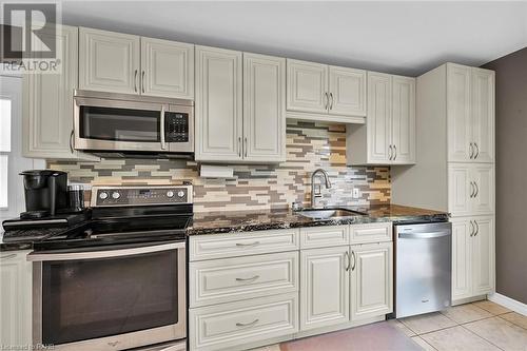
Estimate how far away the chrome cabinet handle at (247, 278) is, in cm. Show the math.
Edge pixels: (235, 280), (259, 277)
Actual size ≈ 16.9 cm
Apparent size = √((259 - 235)² + (280 - 277)²) = 24 px
Focal length ≈ 260 px
Distance from the camera = focal length · actual size / apparent size = 260 · 16.9 / 24 = 183.1 cm
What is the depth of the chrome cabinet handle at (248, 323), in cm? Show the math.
Edge pixels: (235, 325), (258, 320)
Actual size ≈ 16.7 cm
Apparent size = √((258 - 235)² + (325 - 320)²) = 24 px
Distance from the camera = focal length · actual size / apparent size = 260 · 16.7 / 24 = 180.9 cm
